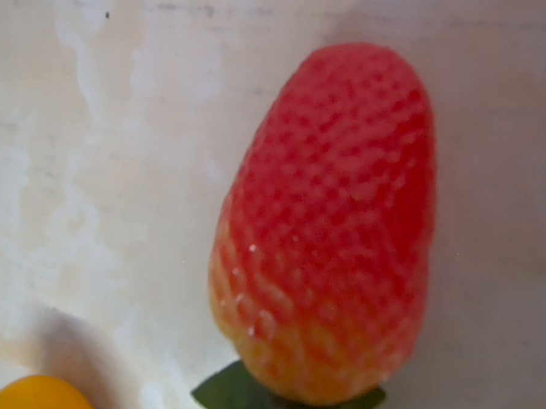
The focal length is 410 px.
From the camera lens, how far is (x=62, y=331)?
0.130m

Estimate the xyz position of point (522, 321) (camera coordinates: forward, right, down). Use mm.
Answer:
(83, 51, 22)

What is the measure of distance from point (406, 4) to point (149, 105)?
0.220ft

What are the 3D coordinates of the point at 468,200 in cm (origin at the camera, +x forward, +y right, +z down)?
(8.3, 4.1, -0.1)

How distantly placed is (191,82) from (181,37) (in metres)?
0.011

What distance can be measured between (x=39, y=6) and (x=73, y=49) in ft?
0.056

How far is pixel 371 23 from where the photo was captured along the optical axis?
8.4cm

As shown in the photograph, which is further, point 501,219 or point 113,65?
point 113,65

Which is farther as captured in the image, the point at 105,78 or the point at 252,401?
the point at 105,78

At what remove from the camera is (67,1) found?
112 mm

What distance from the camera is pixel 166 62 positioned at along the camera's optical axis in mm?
103

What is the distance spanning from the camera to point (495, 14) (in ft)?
0.249

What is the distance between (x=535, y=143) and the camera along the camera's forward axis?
7.7cm

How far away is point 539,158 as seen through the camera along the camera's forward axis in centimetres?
7.7

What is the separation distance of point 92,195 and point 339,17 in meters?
0.081

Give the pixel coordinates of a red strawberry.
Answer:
[327,225]

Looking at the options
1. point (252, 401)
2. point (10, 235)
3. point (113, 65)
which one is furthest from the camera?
point (10, 235)

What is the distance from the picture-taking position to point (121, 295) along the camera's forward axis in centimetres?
12.0
